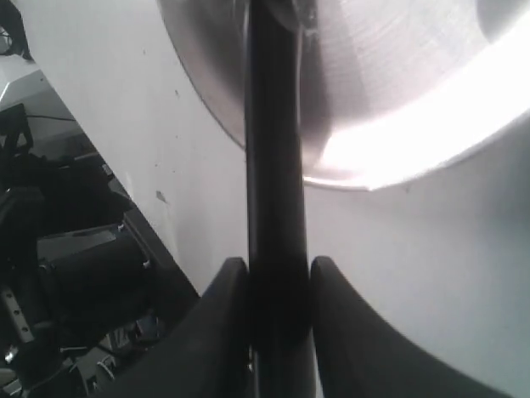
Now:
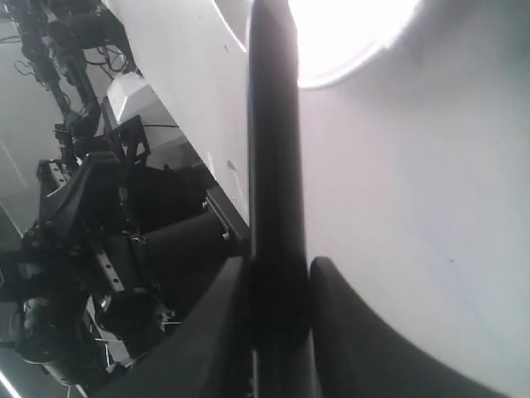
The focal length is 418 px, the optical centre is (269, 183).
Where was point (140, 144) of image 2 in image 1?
[21, 134]
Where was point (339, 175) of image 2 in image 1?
hidden
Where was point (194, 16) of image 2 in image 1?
[132, 42]
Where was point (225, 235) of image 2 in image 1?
[146, 264]
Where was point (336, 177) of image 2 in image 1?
hidden
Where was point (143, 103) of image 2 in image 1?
[30, 91]
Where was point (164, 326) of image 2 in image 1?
[72, 362]
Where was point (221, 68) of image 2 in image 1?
[163, 104]
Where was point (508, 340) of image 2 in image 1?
out of view
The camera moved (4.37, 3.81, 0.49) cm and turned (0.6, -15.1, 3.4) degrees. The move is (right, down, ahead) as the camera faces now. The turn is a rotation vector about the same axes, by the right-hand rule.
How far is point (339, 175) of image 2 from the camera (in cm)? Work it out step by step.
In image 1: hidden, so can't triangulate
Depth ≈ 21.9 cm
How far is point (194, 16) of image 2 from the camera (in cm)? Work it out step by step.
In image 1: (132, 42)
Lens distortion: small
With the camera's turn undone = (132, 42) rotated by (-0.6, 15.1, -3.4) degrees = (240, 59)
Disparity in x = 240 − 194 = 46 px
Pixels from centre = 240 − 269 = -29 px
Depth = (focal length × move right − pixels from centre × move ahead) ÷ disparity = (418 × 4.37 − (-29) × 0.49) ÷ 46 = (1826.66 − (-14.21)) ÷ 46 = 1840.87 ÷ 46 = 40.0 cm
